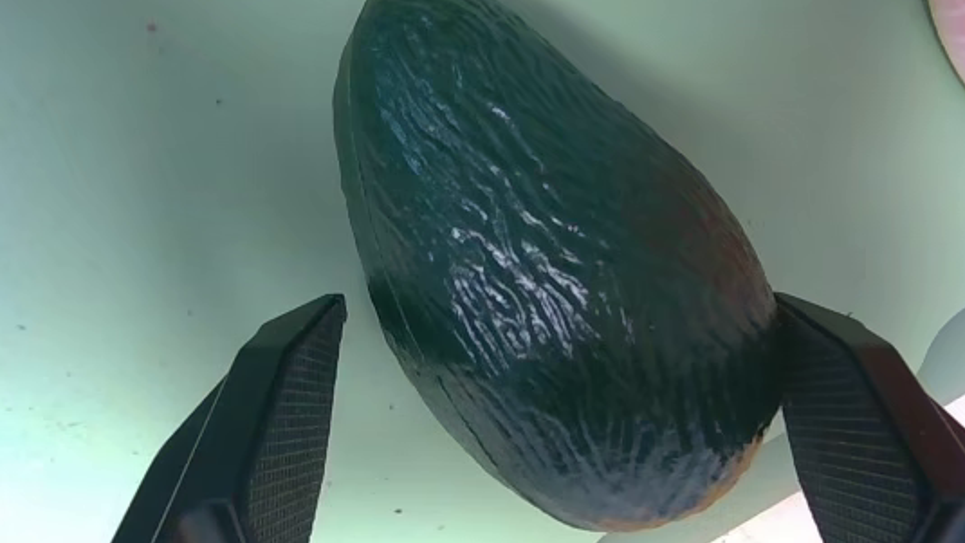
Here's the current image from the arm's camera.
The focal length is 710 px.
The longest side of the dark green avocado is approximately 0.087 m.
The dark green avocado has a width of 0.054 m.
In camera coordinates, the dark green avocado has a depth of 0.097 m.
